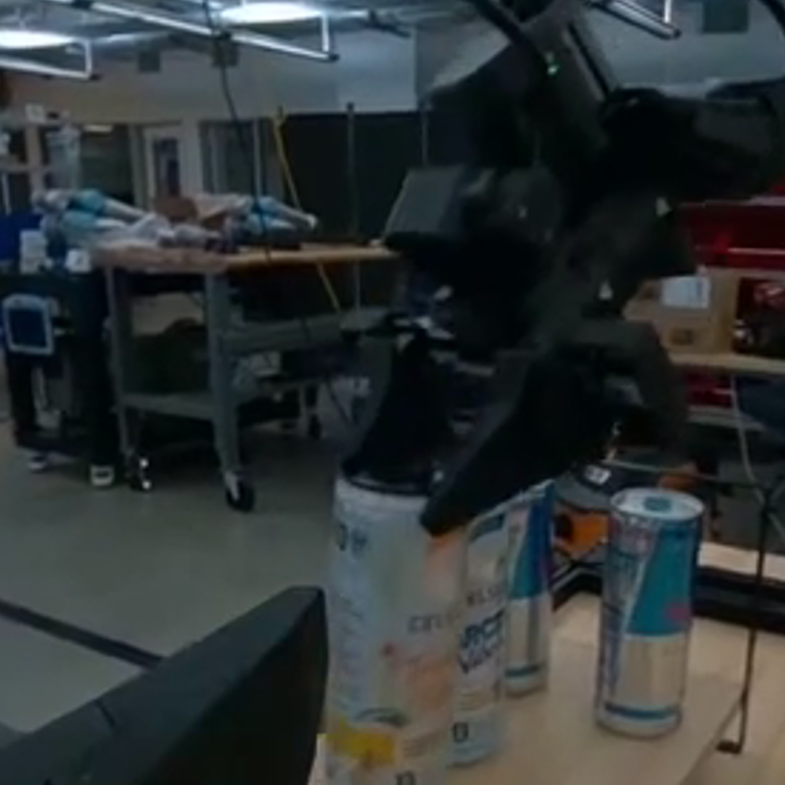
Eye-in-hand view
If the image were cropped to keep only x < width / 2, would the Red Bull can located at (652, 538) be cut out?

Yes

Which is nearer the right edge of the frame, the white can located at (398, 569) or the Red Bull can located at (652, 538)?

The Red Bull can

